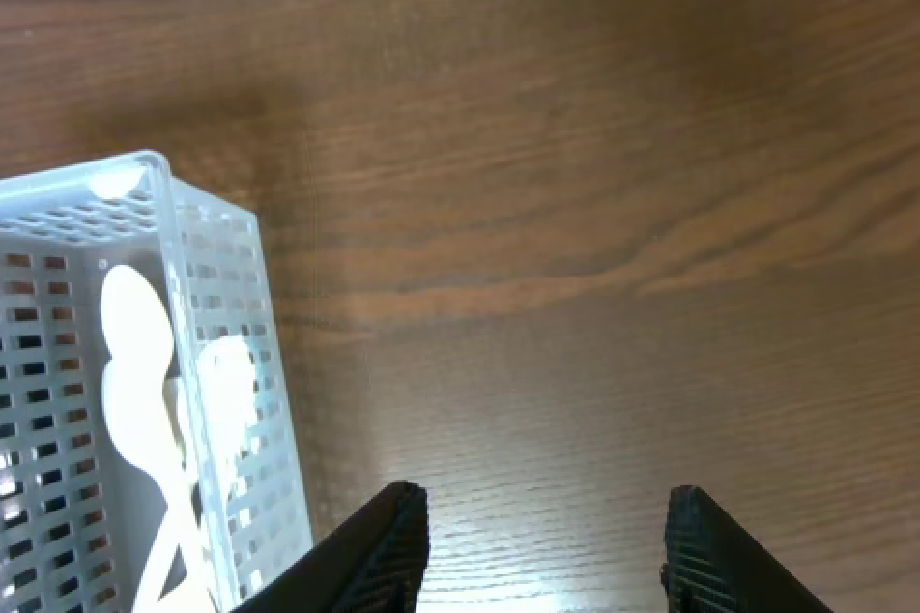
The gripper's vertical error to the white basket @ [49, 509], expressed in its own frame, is 146 mm down.
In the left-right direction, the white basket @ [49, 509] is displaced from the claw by 242 mm left.
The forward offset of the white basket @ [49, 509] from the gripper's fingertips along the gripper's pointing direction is 160 mm.
